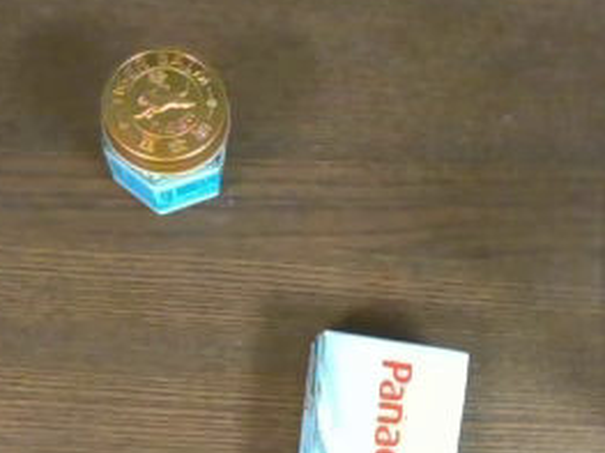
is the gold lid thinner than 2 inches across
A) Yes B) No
A) Yes

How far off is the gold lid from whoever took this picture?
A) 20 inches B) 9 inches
B) 9 inches

